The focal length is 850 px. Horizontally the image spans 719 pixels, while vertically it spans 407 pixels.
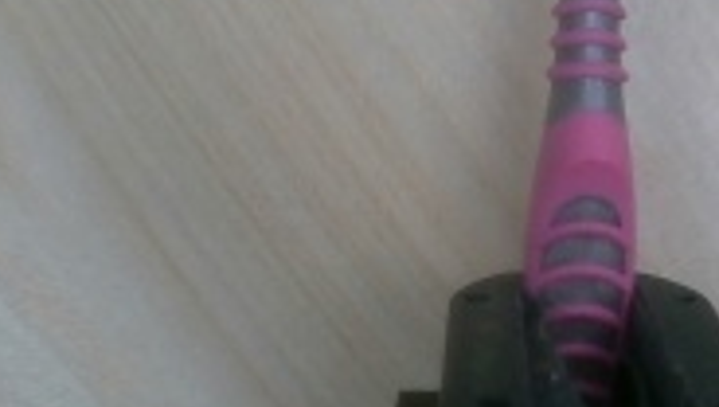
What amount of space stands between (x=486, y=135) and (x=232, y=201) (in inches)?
1.46

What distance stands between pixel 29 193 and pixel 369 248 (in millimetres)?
48

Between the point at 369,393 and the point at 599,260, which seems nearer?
the point at 599,260

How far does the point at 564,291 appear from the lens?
91 mm

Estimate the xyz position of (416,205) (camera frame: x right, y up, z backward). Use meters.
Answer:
(0.008, 0.000, -0.123)

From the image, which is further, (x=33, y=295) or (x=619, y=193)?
(x=33, y=295)

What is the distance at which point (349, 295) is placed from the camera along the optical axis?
0.12 m

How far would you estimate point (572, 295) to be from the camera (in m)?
0.09

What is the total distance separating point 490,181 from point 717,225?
0.03 meters

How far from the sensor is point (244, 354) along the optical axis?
4.96 inches

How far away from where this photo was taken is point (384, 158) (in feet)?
0.40

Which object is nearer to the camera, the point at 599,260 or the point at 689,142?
the point at 599,260

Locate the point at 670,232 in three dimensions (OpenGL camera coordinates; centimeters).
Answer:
(4.6, -0.4, -12.0)

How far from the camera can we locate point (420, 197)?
0.12m

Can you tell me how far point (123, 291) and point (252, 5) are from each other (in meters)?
0.04

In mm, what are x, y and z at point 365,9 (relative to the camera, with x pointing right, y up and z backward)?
(1, 26, -122)

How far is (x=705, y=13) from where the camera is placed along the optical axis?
11.8 cm

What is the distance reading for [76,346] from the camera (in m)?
0.13

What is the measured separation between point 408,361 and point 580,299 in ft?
0.13

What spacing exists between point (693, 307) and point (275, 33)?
2.68 inches

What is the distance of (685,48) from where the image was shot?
0.12 m
